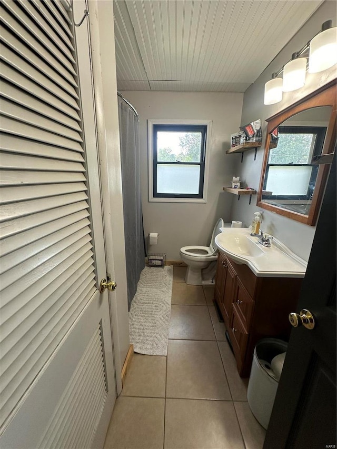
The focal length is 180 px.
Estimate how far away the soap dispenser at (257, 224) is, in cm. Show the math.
Opposite edges: (258, 211), (254, 233)
Actual span ≈ 21.2 cm
Span in pixels = √((258 - 254)² + (233 - 211)²) = 22 px
Distance = focal length · actual span / span in pixels = 180 · 21.2 / 22 = 173.5 cm
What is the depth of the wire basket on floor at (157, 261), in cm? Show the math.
Opposite edges: (147, 260), (165, 260)
Actual span ≈ 29.0 cm
Span in pixels = 165 - 147 = 18 px
Distance = focal length · actual span / span in pixels = 180 · 29.0 / 18 = 290.0 cm
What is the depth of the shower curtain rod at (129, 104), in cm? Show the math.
Opposite edges: (117, 93), (138, 116)
Actual span ≈ 29.9 cm
Span in pixels = √((138 - 117)² + (116 - 93)²) = 31 px
Distance = focal length · actual span / span in pixels = 180 · 29.9 / 31 = 173.6 cm
